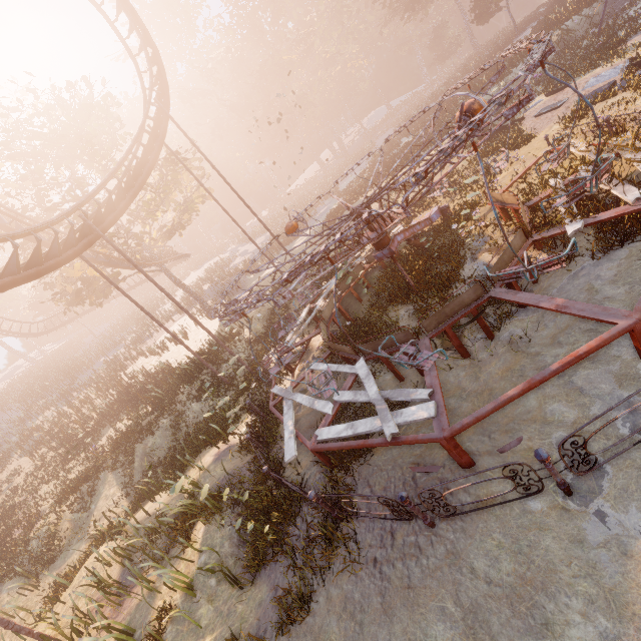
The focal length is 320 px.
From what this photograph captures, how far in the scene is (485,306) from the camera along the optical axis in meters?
8.09

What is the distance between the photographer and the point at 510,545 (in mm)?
4332

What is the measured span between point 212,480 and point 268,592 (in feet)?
17.2

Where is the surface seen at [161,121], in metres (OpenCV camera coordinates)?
(-8.29, -10.38, 16.73)

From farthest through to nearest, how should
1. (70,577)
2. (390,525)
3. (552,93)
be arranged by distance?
(552,93), (70,577), (390,525)

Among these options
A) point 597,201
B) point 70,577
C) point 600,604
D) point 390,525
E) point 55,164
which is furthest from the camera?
point 55,164

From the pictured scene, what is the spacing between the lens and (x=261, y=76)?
51.0 m

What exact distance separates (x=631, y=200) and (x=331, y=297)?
855cm

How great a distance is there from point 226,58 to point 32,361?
63.9 m

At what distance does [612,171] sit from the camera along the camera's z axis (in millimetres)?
6586

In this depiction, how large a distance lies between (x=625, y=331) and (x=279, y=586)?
7.31 metres

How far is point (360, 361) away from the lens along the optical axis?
320 inches

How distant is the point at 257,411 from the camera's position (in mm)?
11492

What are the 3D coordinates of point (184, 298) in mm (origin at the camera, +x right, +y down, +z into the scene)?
(-15985, -2536, 37750)

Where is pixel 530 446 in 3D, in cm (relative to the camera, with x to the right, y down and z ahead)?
(335, 201, 512)

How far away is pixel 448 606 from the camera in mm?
4289

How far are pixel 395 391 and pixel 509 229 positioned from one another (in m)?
6.62

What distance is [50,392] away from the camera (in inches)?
1388

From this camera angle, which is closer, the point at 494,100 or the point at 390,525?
the point at 494,100

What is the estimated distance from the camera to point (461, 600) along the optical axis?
167 inches

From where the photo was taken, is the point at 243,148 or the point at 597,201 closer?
the point at 597,201

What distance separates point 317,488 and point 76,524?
14772 mm
